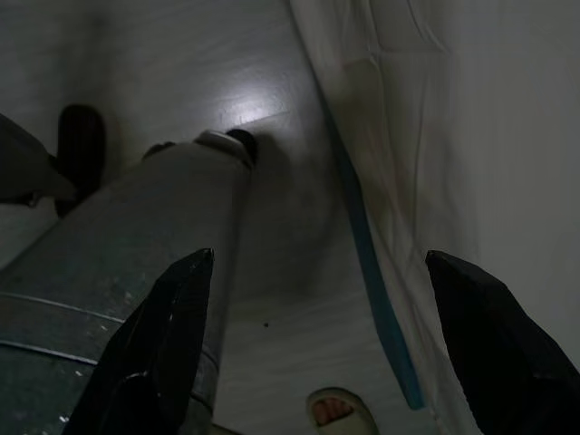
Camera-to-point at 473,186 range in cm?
About 17.4 cm.
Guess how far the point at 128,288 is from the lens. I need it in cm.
About 11.3 cm.
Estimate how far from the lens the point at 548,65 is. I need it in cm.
About 15.4 cm.
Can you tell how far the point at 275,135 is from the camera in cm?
About 57.1 cm.
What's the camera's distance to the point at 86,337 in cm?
About 9.8 cm.
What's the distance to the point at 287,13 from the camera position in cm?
About 52.7 cm.
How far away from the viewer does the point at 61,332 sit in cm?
About 9.8 cm.
